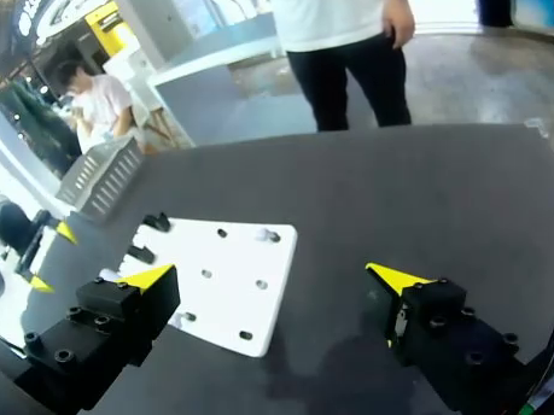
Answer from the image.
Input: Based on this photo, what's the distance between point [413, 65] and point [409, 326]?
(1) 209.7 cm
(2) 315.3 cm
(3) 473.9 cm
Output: 1
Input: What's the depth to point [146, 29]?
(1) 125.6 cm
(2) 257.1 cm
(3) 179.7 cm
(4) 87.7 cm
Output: 3
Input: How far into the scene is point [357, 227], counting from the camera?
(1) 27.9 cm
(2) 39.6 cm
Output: 1
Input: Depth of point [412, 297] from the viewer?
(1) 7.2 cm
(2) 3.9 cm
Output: 1
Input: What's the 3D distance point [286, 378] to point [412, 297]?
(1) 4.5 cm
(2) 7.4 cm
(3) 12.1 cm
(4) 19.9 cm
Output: 4
